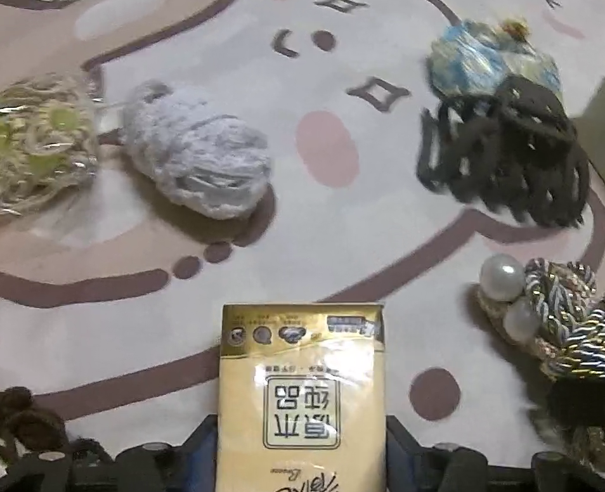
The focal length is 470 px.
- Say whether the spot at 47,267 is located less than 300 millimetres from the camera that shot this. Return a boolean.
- True
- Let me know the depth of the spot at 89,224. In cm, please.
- Roughly 20.0 centimetres
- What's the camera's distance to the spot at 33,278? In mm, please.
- Roughly 183 millimetres
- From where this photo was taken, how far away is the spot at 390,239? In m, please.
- Roughly 0.205 metres
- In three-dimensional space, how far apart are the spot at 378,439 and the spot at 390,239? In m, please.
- Roughly 0.097 metres
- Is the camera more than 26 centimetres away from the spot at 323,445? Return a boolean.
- False
